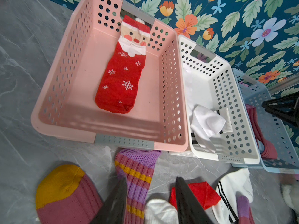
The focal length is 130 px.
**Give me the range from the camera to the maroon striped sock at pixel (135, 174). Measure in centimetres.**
About 22.8 centimetres.

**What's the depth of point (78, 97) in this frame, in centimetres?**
About 24.1 centimetres.

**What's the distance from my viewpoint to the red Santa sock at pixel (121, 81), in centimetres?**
About 28.0 centimetres.

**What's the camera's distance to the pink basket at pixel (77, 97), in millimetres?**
About 240 millimetres.

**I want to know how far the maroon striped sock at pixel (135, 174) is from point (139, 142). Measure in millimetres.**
About 89 millimetres.

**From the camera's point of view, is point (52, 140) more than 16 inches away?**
Nope.

